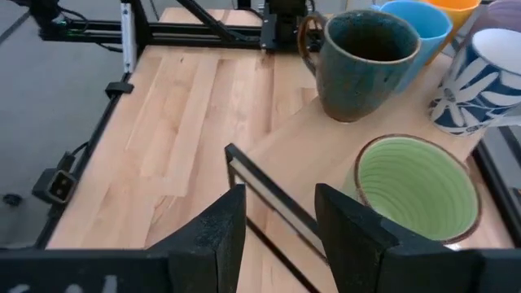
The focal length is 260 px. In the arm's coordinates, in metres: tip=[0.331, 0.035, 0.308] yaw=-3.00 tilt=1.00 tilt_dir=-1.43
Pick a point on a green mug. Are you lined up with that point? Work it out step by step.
Green mug: pixel (417, 189)
Where the gripper would land if lowered vertically: below the picture
Error right in the picture ≈ 0.126 m
Error up in the picture ≈ 0.055 m
Picture right, in the arm's axes = (cos(yaw), sin(yaw)) = (cos(-3.00), sin(-3.00)) = (-0.990, -0.141)
Picture up, in the arm's axes = (-sin(yaw), cos(yaw)) = (0.141, -0.990)
Move = error right × picture right + error up × picture up = 0.126 × (-0.990, -0.141) + 0.055 × (0.141, -0.990) = (-0.117, -0.072) m
New position = tip + move = (0.331, 0.035) + (-0.117, -0.072) = (0.214, -0.037) m
Length of the move = √((-0.117)² + (-0.072)²) = 0.137 m
Lined up (within 0.02 m)? 0.137 ≥ 0.02, so no
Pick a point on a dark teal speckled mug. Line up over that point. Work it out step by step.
Dark teal speckled mug: pixel (361, 63)
Where the gripper would land if lowered vertically: below the picture
Error right in the picture ≈ 0.093 m
Error up in the picture ≈ 0.174 m
Picture right, in the arm's axes = (cos(yaw), sin(yaw)) = (cos(-3.00), sin(-3.00)) = (-0.990, -0.141)
Picture up, in the arm's axes = (-sin(yaw), cos(yaw)) = (0.141, -0.990)
Move = error right × picture right + error up × picture up = 0.093 × (-0.990, -0.141) + 0.174 × (0.141, -0.990) = (-0.068, -0.185) m
New position = tip + move = (0.331, 0.035) + (-0.068, -0.185) = (0.263, -0.150) m
Length of the move = √((-0.068)² + (-0.185)²) = 0.197 m
Lined up before the move (within 0.02 m)? 0.197 ≥ 0.02, so no
